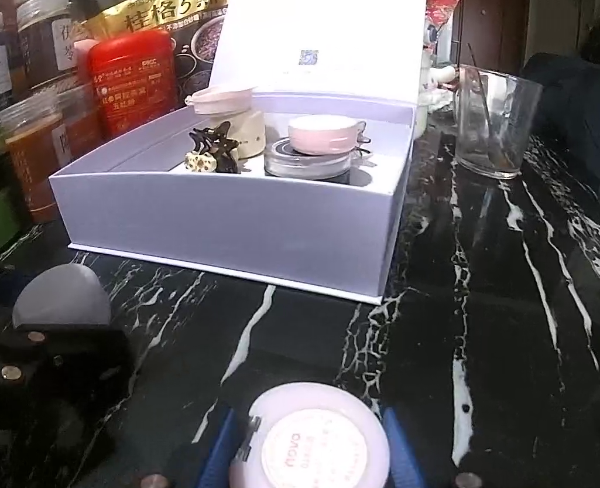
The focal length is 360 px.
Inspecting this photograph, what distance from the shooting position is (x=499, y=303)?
0.565ft

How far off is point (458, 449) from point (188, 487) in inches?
3.77

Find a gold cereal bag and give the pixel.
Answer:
[160, 2]

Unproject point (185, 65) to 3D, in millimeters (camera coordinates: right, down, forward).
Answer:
(-144, -236, 407)

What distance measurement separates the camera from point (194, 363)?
144 millimetres

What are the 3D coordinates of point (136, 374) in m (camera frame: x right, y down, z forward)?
(-0.073, 0.054, 0.139)

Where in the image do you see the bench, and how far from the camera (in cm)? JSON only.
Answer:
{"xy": [517, 324], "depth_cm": 15.8}

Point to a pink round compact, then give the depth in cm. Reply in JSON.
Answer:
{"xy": [312, 468], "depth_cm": 9.4}

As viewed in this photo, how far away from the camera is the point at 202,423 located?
11.9 centimetres

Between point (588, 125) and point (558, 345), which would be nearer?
point (558, 345)

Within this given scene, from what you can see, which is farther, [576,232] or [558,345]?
[576,232]

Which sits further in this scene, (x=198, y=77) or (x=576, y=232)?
(x=198, y=77)

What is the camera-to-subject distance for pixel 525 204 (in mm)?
284

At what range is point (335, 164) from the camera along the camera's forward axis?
10.03 inches

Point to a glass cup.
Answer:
(497, 119)

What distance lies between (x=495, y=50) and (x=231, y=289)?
4289mm

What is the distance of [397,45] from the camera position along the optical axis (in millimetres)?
315

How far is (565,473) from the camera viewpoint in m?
0.089

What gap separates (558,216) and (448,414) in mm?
253

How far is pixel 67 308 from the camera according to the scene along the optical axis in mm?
130

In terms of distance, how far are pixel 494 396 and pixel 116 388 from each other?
164mm
